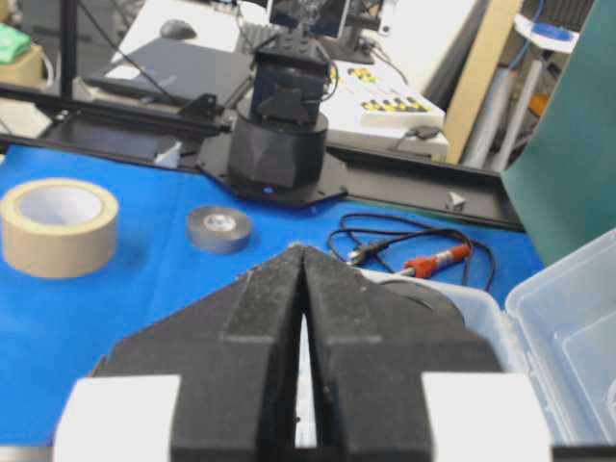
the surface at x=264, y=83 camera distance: 720 mm
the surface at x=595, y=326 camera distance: 563 mm
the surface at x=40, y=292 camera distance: 559 mm
